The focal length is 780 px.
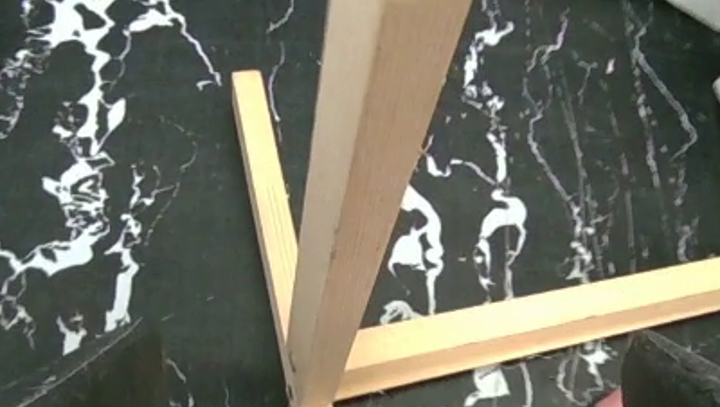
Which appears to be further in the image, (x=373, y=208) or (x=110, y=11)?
(x=110, y=11)

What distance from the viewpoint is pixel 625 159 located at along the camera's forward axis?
1.199 feet

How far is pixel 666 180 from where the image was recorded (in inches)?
14.27

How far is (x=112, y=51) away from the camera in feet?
1.170

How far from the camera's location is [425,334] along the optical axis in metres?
0.258

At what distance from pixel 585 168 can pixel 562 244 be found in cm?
4.3

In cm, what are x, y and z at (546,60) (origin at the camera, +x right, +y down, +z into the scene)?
(9.4, -7.1, 39.0)

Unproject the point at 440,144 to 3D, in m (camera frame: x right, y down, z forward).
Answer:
(0.037, -0.026, 0.356)

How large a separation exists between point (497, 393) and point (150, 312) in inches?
5.43

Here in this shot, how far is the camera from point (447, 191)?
1.128 ft

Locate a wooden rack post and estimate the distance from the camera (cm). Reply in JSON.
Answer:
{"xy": [387, 83], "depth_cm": 11.9}

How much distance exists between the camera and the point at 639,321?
300 millimetres

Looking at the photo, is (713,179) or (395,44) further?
(713,179)

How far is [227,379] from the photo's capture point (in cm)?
29.0

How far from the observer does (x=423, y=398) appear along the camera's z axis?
0.970ft

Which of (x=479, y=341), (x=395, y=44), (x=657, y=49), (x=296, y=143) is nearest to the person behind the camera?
(x=395, y=44)

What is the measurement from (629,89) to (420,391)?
194 mm

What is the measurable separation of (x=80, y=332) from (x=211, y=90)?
0.399 feet
